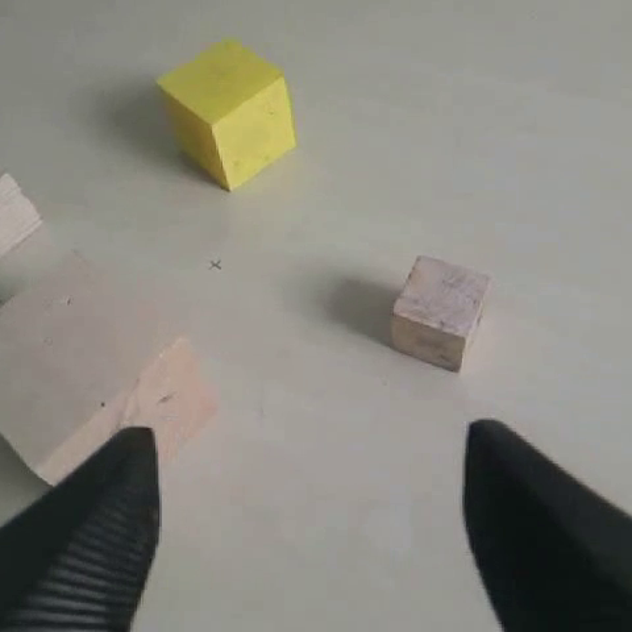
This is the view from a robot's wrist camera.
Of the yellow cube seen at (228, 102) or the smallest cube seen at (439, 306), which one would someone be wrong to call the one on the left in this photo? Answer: The smallest cube.
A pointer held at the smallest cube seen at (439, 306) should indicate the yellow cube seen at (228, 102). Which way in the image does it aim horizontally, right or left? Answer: Left.
